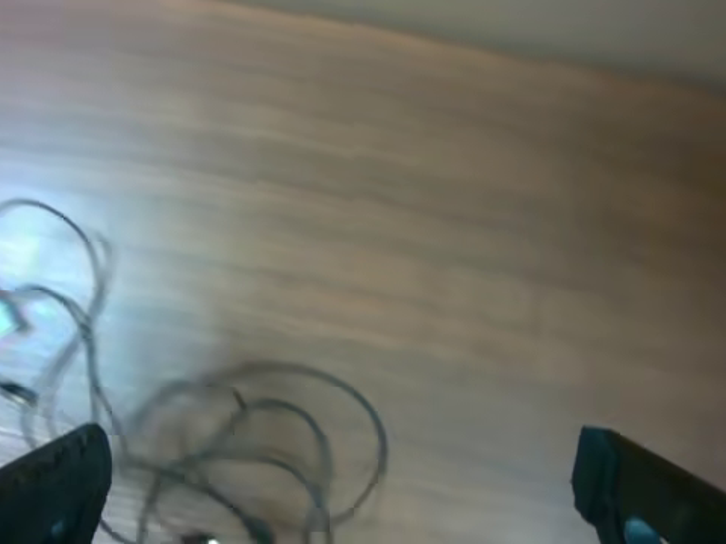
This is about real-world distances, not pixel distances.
Point [363, 487] and point [65, 254] are 14.8 inches apart.
By my estimate, point [232, 148] is 21.3 inches from the camera.
By my estimate, point [363, 487] is 17.9 inches from the camera.
Looking through the camera, point [65, 254] is about 19.3 inches away.
Measured from the camera, point [55, 123] is 20.9 inches away.
The range from the camera to point [539, 26] is 22.9 inches.
The distance separating point [206, 257] and point [539, 26] is roughly 18.4 inches.
Looking through the camera, point [362, 144] is about 22.0 inches away.
